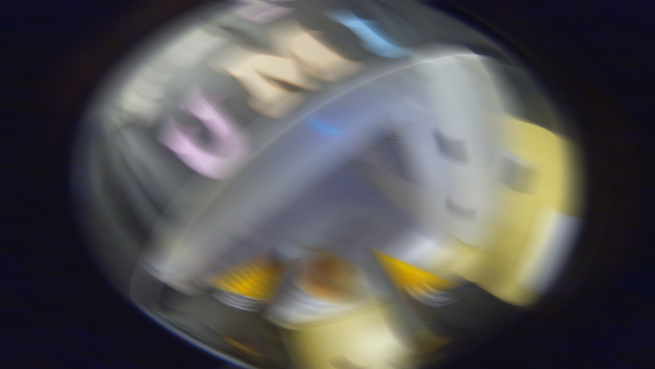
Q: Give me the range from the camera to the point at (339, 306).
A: 16.0 cm
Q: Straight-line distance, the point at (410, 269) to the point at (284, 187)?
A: 11.1 cm
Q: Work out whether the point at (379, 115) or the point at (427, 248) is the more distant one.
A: The point at (427, 248)
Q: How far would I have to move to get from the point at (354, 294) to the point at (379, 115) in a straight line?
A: 21.7 cm
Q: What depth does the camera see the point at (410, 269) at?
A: 9.8 cm
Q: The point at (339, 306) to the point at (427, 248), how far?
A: 14.1 cm
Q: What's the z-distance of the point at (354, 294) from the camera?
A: 16.6 cm
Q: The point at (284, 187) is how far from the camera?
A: 8.0 cm
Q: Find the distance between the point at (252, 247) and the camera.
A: 31.0 cm
